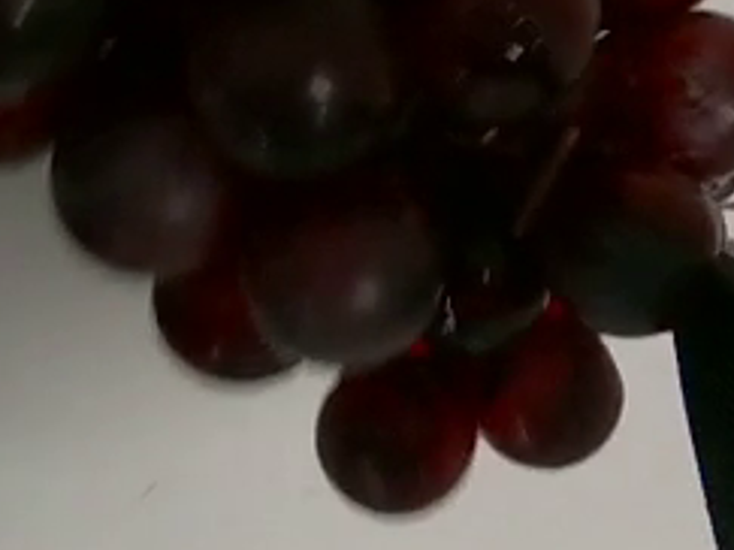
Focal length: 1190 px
Find the dark red grapes. Give the pixel, then the depth in centimetres.

x=273, y=13, 10.5 centimetres

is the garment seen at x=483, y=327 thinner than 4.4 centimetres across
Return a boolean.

I'd need a view that shows the garment, and this one doesn't.

